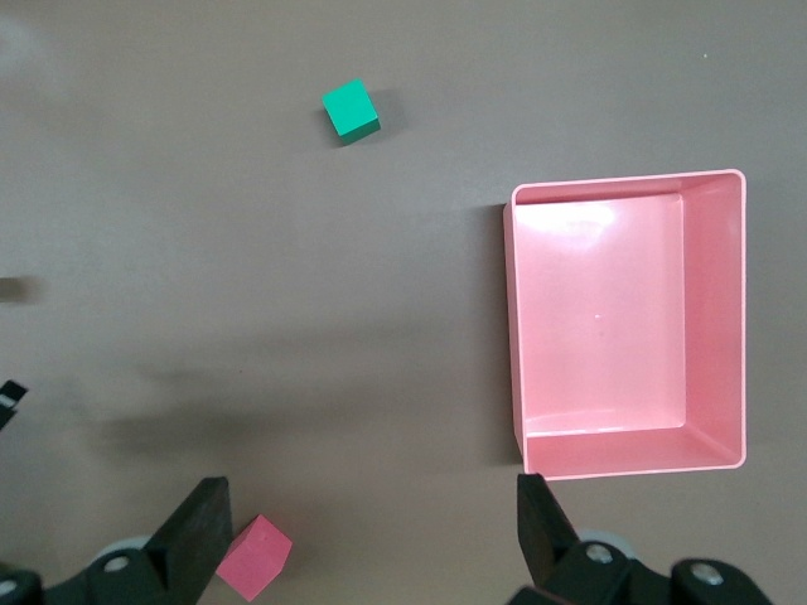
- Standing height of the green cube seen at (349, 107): 49mm.
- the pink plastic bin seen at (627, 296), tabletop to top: 95mm.
